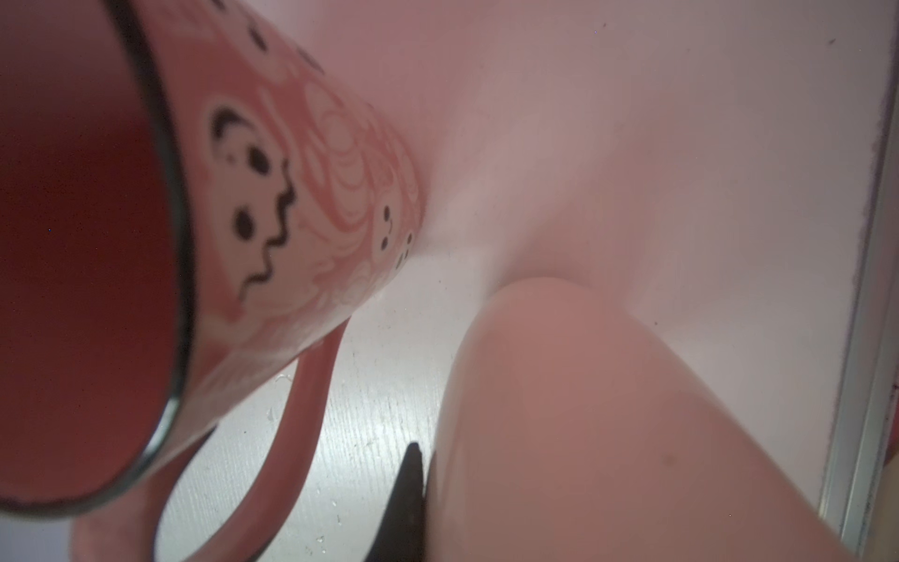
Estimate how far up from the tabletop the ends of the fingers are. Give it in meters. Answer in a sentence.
The drop is 0.06m.
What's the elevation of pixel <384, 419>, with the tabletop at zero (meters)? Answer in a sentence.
Its height is 0.00m.
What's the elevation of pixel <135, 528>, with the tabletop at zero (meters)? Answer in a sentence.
It's 0.11m up.
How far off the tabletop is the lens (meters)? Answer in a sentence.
It's 0.14m up.
